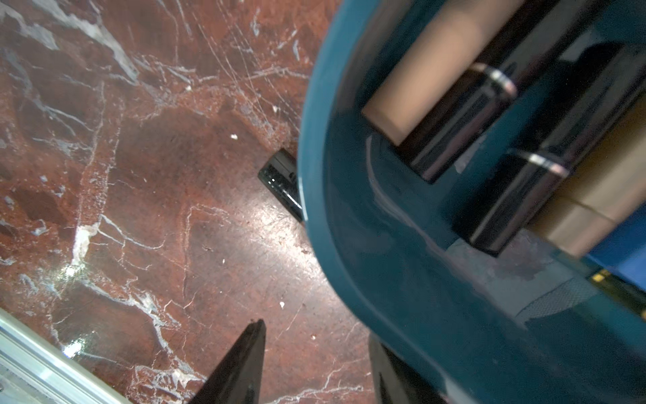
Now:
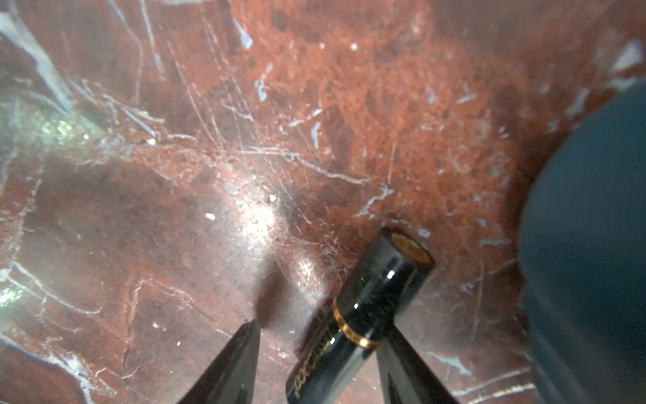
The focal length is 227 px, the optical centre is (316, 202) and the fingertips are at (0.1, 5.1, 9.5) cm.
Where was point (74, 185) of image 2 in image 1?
[140, 138]
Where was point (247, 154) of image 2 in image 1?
[252, 79]
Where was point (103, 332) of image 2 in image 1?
[167, 264]
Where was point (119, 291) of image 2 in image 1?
[176, 221]
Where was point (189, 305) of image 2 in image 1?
[228, 221]
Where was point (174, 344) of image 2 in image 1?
[221, 263]
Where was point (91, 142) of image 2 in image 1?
[149, 100]
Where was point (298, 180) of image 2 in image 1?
[290, 89]
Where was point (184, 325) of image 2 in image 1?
[226, 241]
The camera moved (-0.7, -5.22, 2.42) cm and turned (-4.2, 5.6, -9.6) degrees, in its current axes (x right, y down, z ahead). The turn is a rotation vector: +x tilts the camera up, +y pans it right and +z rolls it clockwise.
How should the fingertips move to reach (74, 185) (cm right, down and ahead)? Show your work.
Same point in image 1: (140, 138)
Lens distortion: small
Without the rotation = (140, 138) rotated by (4.2, -5.6, 9.6) degrees = (112, 79)
Shift in y = 79 - 185 = -106 px
Pixels from centre = 79 - 202 = -123 px
Depth = (focal length × move down - pixels from centre × move ahead) / shift = (227 × (-5.22) - (-123) × 2.42) / (-106) = (-1184.94 - (-297.66)) / (-106) = -887.28 / (-106) = 8.4 cm
Right of the camera = (x - centre x) × depth / focal length = (74 - 316) × 8.4 / 227 = -9.0 cm
Down from the camera = (y - centre y) × depth / focal length = (185 - 202) × 8.4 / 227 = -0.6 cm
Offset = (right, down, depth) - fingertips = (-9.0, -0.6, 8.4) - (0.1, 5.1, 9.5) = (-9.1, -5.7, -1.1) cm
Between the fingers? no
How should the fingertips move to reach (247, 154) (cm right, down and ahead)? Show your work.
Same point in image 1: (252, 79)
Lens distortion: small, but non-square pixels can throw off triangulation
Depth by eye ≈ 7.6 cm
Right of the camera = (x - centre x) × depth / focal length = (247 - 316) × 7.6 / 227 = -2.3 cm
Down from the camera = (y - centre y) × depth / focal length = (154 - 202) × 7.6 / 227 = -1.6 cm
Offset = (right, down, depth) - fingertips = (-2.3, -1.6, 7.6) - (0.1, 5.1, 9.5) = (-2.4, -6.7, -1.9) cm
Between the fingers? no
